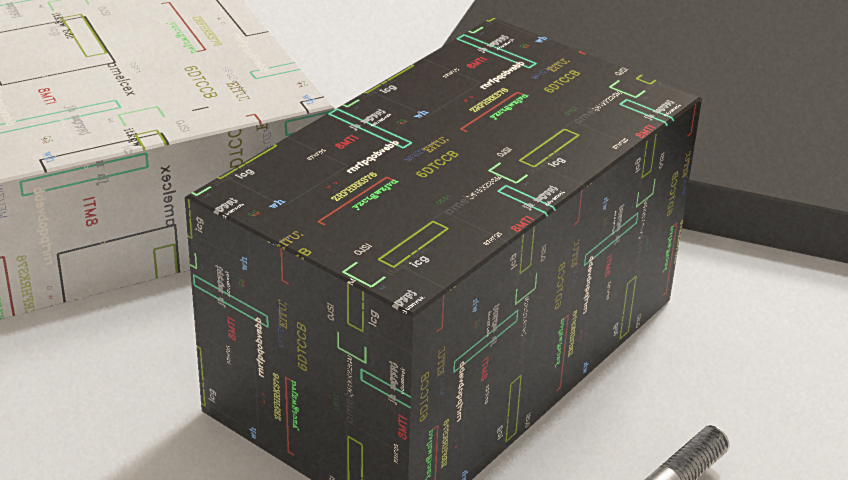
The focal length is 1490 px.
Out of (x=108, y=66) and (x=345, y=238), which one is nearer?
(x=345, y=238)

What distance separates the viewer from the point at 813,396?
0.470 m

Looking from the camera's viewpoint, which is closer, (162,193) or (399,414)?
(399,414)

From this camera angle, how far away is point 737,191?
20.72 inches

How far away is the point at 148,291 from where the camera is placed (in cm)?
50.4

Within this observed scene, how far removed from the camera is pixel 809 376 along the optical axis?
0.478 metres

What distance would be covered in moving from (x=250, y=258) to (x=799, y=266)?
219mm

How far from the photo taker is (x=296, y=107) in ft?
1.645

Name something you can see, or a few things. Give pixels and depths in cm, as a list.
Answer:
- box (438, 257): 38.8 cm

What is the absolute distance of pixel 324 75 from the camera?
0.627 meters

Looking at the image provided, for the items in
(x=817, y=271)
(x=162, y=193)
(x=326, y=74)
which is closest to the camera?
(x=162, y=193)

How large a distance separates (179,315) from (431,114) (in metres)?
0.115

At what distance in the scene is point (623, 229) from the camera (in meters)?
0.452

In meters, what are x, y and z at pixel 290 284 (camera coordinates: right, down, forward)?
(-0.036, 0.012, 0.396)

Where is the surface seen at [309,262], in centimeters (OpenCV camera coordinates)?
(-3.0, 0.6, 38.6)

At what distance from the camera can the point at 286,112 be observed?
1.636ft

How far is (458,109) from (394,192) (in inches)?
1.94

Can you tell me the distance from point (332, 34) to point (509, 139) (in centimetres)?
23.7
